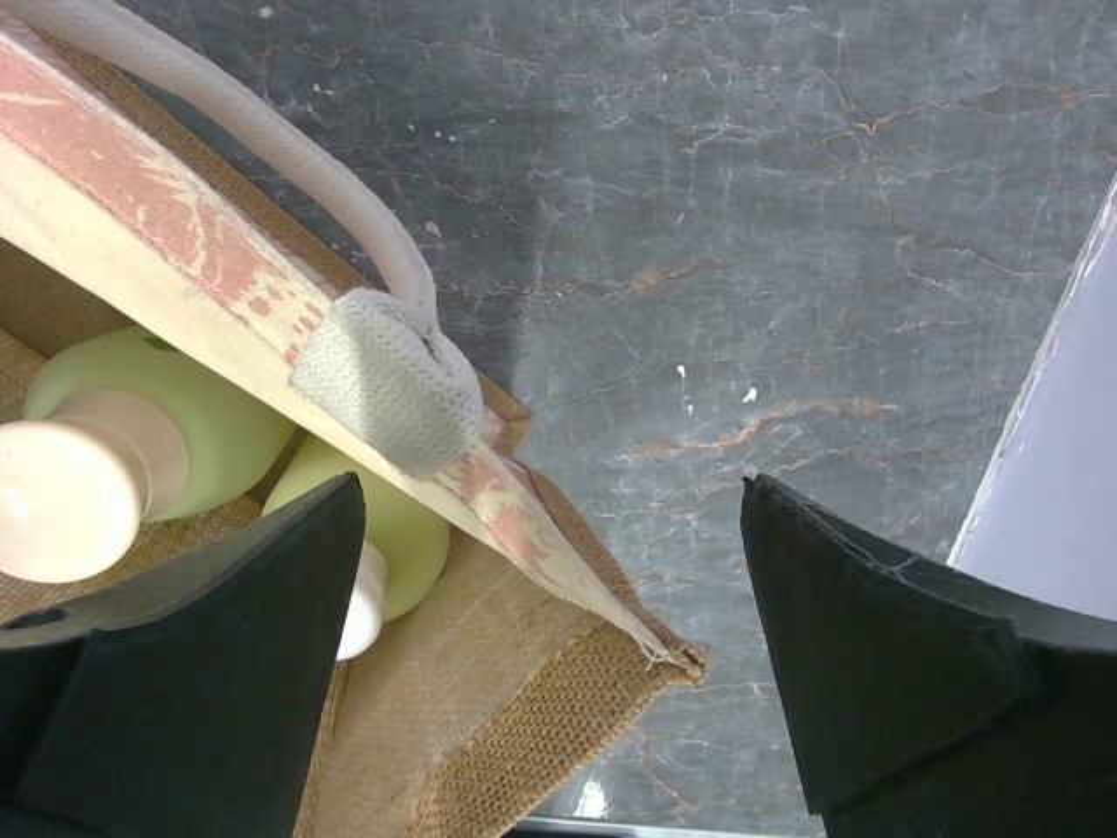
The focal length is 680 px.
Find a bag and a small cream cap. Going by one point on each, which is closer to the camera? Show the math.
Bag: at (482, 697), depth ≈ 18.8 cm
Small cream cap: at (362, 620), depth ≈ 22.6 cm
Depths: 18.8 < 22.6
Closer to the camera: bag
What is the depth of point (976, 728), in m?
0.07
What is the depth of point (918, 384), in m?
0.43
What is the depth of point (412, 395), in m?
0.14
